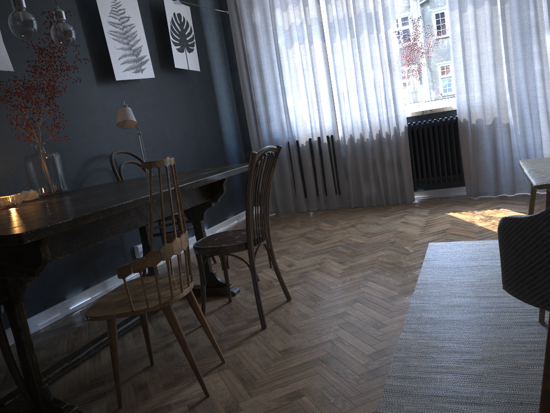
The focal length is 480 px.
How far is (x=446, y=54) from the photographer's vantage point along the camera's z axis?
14.7 feet

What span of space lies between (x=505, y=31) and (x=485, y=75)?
36 centimetres

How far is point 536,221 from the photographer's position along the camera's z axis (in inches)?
43.9

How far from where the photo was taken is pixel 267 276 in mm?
2976

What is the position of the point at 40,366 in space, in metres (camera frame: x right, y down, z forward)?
(-1.08, 0.70, 2.19)

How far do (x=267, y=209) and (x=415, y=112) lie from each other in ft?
8.74

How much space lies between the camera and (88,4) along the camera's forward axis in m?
3.30

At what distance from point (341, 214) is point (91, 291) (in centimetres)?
238

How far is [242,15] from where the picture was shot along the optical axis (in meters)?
4.79

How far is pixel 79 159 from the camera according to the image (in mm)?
3106

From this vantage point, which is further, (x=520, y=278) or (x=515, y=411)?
(x=515, y=411)

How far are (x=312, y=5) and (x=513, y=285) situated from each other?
392cm

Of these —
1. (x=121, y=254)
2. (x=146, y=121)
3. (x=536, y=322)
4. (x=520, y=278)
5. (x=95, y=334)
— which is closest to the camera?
(x=520, y=278)

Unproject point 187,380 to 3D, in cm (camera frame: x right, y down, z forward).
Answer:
(-34, 64, 184)

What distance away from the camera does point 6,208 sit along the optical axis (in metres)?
2.28

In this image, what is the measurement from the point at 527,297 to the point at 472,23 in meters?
3.50

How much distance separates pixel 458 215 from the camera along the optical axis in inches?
146

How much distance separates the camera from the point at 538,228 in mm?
1111

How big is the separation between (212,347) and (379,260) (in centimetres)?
129

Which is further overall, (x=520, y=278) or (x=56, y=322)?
(x=56, y=322)

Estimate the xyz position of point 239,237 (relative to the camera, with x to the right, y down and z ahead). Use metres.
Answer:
(-0.18, 0.11, 2.34)

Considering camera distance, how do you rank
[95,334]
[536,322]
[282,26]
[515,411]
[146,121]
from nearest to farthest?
[515,411] < [536,322] < [95,334] < [146,121] < [282,26]

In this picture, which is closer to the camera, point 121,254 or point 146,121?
point 121,254
